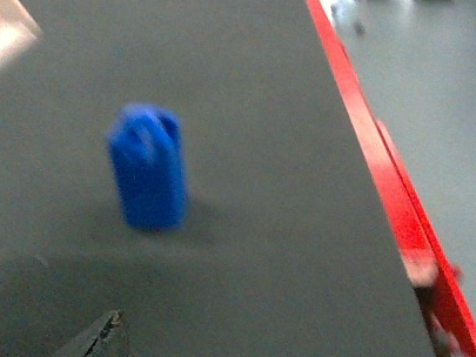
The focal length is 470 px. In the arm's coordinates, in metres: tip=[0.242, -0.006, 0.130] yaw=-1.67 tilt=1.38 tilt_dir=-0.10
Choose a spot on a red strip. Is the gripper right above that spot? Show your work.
Red strip: at (399, 200)
Spot straight below the gripper: below the picture
Error right in the picture: about 0.108 m
Error up in the picture: about 0.294 m
Picture right, in the arm's axes = (cos(yaw), sin(yaw)) = (cos(-1.67), sin(-1.67)) = (-0.099, -0.995)
Picture up, in the arm's axes = (-sin(yaw), cos(yaw)) = (0.995, -0.099)
Move = error right * picture right + error up * picture up = 0.108 * (-0.099, -0.995) + 0.294 * (0.995, -0.099) = (0.282, -0.137) m
New position = tip + move = (0.242, -0.006) + (0.282, -0.137) = (0.524, -0.143) m
Length of the move = sqrt(0.282^2 + (-0.137)^2) = 0.314 m
Lined up (within 0.02 m)? 0.314 >= 0.02, so no
